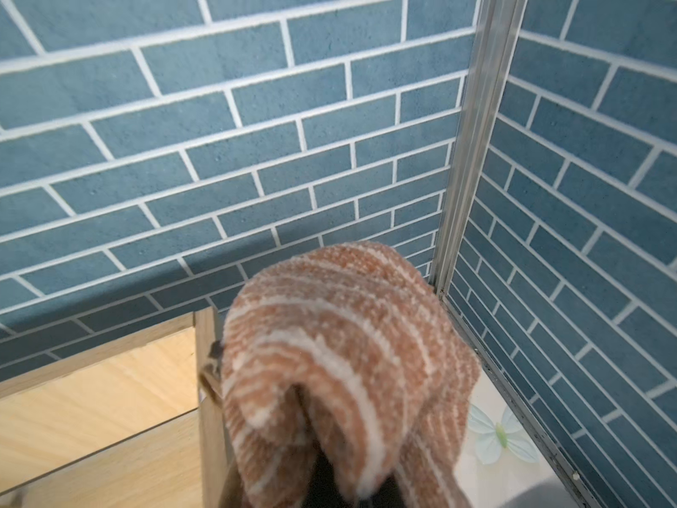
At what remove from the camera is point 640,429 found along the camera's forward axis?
1.036ft

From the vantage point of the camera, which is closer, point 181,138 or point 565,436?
point 181,138

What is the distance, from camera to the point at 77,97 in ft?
0.830

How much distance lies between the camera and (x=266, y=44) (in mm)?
264

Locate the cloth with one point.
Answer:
[342, 351]

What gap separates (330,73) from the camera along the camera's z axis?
0.293 m

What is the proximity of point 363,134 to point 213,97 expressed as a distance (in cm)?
16.4

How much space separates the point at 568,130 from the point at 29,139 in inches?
20.91

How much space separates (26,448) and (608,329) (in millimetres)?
529

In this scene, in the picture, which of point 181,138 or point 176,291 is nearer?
point 181,138

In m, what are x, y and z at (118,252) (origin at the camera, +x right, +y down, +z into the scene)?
(-0.272, -0.001, 0.356)

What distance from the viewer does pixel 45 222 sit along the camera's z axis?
31.1 cm

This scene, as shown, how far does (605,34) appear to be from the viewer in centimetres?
26.1

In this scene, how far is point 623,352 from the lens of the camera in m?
0.311

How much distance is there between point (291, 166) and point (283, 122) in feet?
0.158

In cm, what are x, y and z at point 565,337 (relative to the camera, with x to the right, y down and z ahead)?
(30.6, 10.5, 37.8)

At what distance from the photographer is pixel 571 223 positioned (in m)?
0.331

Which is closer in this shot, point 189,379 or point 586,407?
point 189,379
